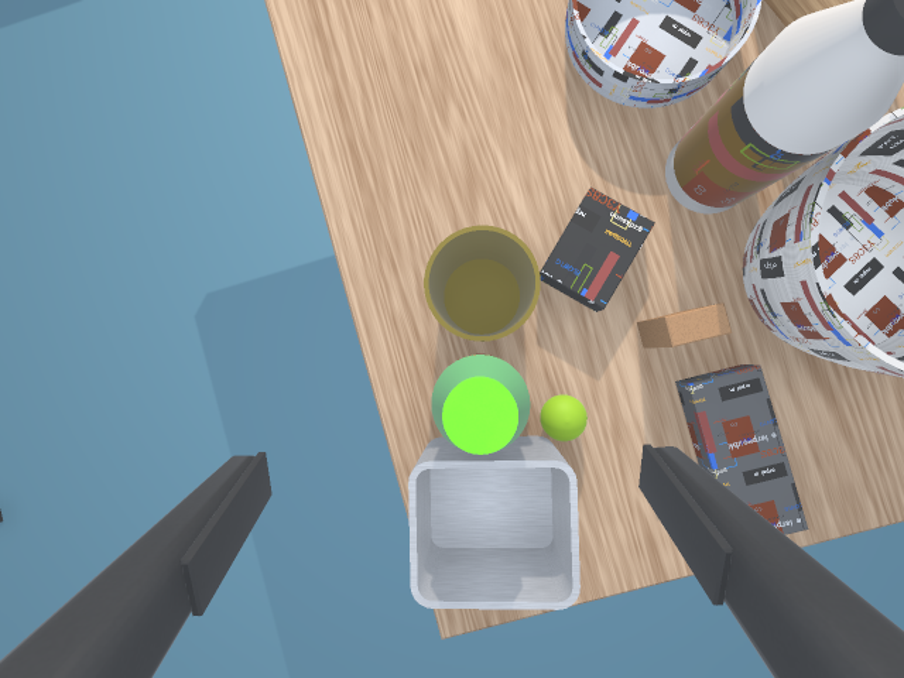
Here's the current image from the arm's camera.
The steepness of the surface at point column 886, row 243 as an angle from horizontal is 0 degrees.
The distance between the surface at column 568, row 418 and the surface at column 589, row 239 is 0.115m.
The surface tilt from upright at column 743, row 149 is 0 degrees.
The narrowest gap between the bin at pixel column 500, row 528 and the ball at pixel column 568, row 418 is 0.003m.
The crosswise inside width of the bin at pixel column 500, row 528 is 0.070m.
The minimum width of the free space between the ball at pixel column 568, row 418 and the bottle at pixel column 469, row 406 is 0.018m.
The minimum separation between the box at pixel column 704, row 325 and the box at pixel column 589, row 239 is 0.027m.
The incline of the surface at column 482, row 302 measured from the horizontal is 0 degrees.
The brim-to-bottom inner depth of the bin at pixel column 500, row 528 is 0.071m.
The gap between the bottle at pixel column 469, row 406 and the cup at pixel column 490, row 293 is 0.007m.
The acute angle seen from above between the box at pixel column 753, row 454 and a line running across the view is 75 degrees.
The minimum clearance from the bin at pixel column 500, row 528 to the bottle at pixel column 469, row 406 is 0.009m.
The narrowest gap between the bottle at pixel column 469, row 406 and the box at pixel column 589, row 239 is 0.061m.
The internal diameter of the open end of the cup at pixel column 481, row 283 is 0.059m.
